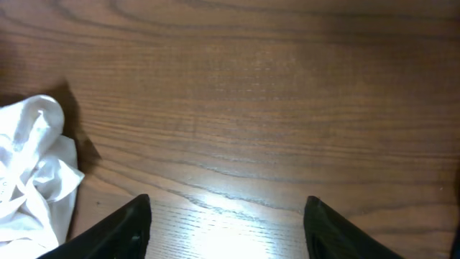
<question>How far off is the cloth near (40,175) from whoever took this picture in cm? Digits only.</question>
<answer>28.0</answer>
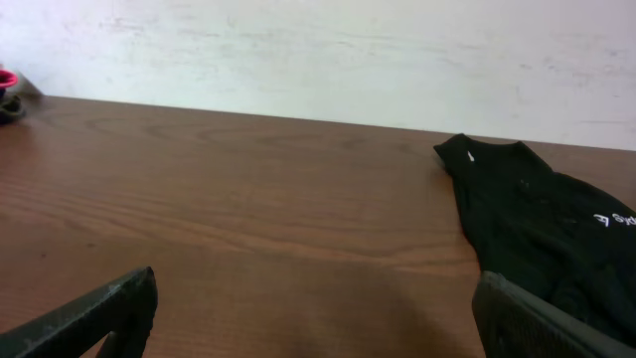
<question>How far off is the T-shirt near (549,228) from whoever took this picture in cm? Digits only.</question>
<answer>34.6</answer>
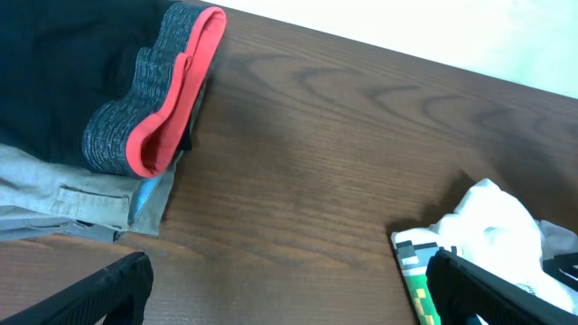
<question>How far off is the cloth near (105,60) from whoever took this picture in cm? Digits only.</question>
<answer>26.7</answer>
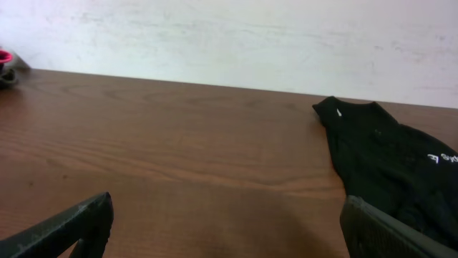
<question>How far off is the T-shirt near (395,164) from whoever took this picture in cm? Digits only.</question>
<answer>34.8</answer>
